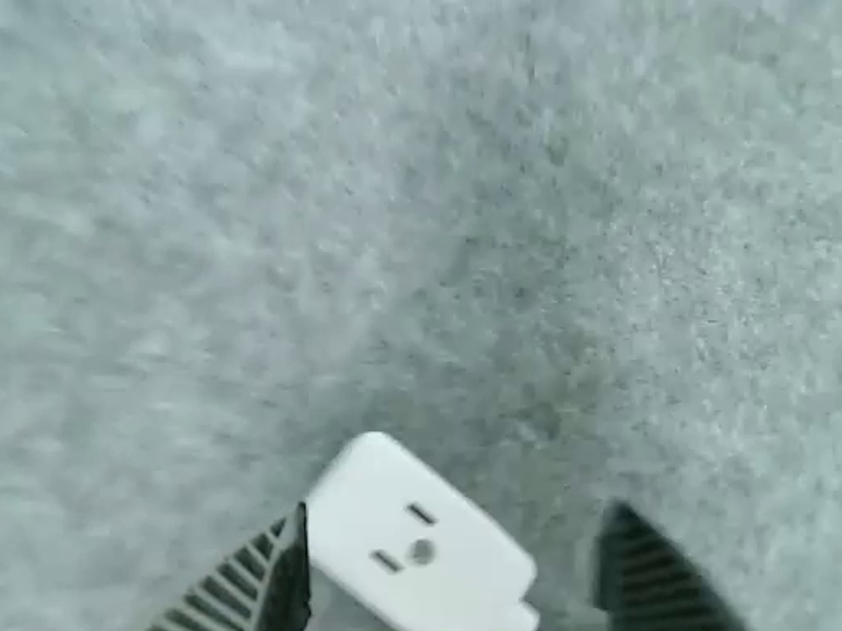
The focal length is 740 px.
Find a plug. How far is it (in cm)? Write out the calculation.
Position in the image: (396, 535)
Opposite edges: (378, 617), (470, 502)
Span in pixels = √((470 - 378)² + (617 - 502)²) = 147 px
Actual span ≈ 3.0 cm
Distance from the camera = focal length · actual span / span in pixels = 740 · 3.0 / 147 = 15.1 cm
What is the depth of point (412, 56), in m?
0.181
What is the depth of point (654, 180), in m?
0.197
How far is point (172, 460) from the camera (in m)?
0.160
